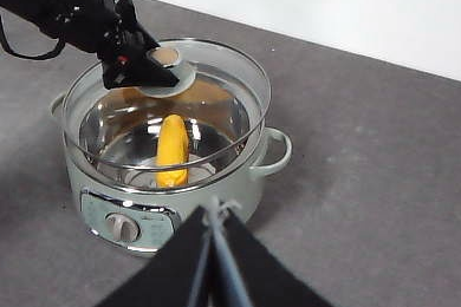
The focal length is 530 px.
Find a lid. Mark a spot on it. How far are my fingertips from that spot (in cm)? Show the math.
Where the fingertips would meet: at (216, 218), depth ≈ 13.4 cm
Lid: at (111, 128), depth ≈ 69.8 cm
Forward = object depth - fingertip depth = 69.8 - 13.4 = 56.4 cm
Right of the fingertips ≈ -13.9 cm
Down from the fingertips ≈ -0.9 cm
Total distance = √(forward² + right² + down²) = √(56.4² + (-13.9)² + (-0.9)²) = 58.1 cm
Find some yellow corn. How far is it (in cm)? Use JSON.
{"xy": [173, 137], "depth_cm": 65.9}
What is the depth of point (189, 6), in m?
1.074
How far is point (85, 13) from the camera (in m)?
0.505
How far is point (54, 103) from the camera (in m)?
0.676
